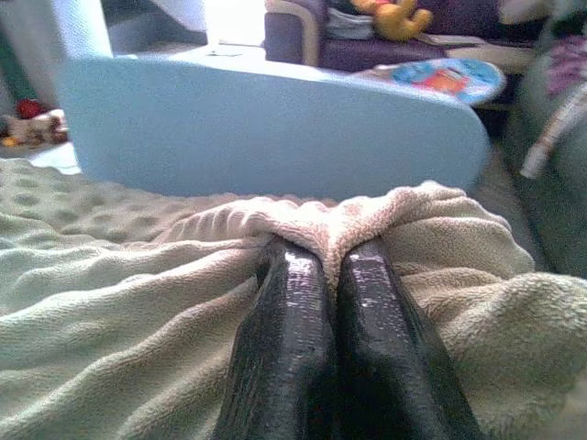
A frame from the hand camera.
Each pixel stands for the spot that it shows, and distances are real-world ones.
spatial distance point (409, 242) to point (206, 235): 2.9 inches
point (556, 326) depth: 2.5 inches
farther from camera (point (183, 249) vs point (409, 242)): Point (183, 249)
